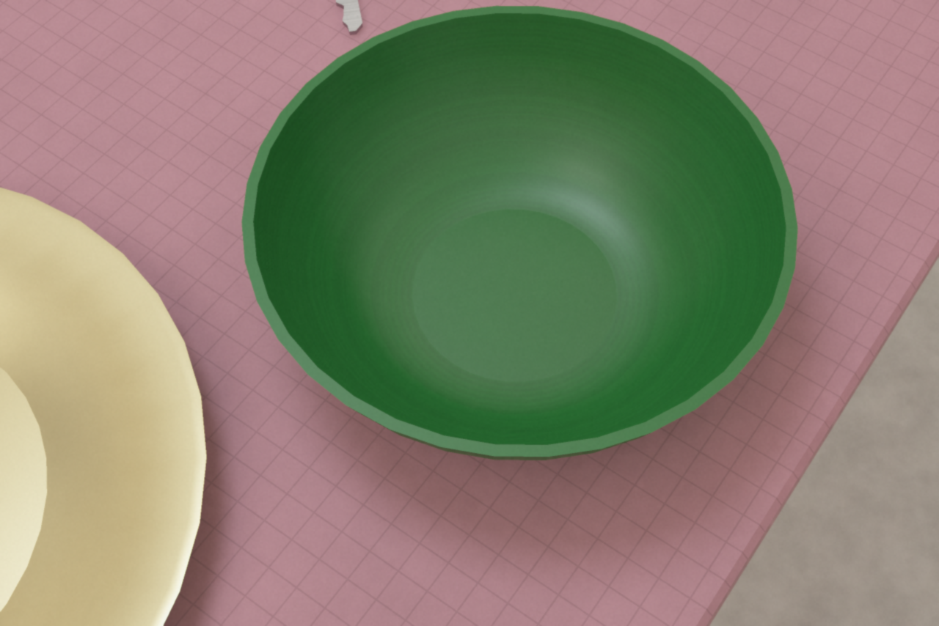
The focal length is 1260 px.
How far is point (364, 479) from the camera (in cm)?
33.8
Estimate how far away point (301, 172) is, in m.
0.35
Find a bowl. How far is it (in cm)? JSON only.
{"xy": [519, 232], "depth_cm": 37.5}
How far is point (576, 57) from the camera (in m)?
0.37
